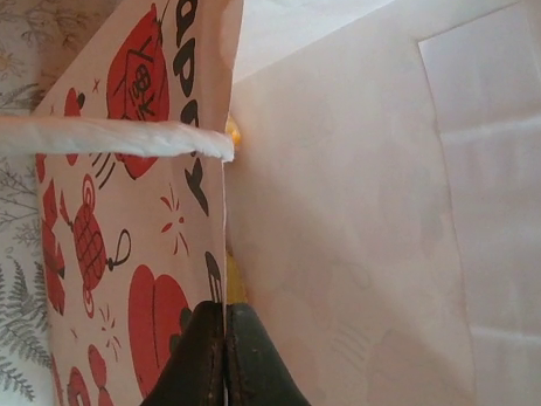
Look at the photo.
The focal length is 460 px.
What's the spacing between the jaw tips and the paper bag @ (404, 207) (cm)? about 12.7 cm
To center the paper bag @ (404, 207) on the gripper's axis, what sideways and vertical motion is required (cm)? 7.8 cm right / 3.0 cm down
